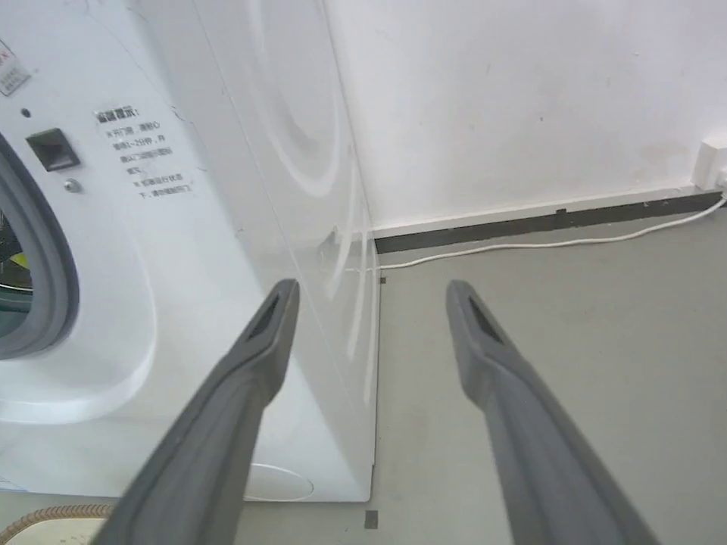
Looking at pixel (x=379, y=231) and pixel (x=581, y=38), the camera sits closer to pixel (x=581, y=38).
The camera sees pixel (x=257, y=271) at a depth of 22.9 cm.
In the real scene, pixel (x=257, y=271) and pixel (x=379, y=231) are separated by 61.0 cm, point to point.
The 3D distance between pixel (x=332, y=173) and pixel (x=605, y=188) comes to 58.7 cm.
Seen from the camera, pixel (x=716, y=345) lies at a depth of 53.4 cm.
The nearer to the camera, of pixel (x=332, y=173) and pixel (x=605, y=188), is pixel (x=332, y=173).
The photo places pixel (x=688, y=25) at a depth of 56.2 cm.
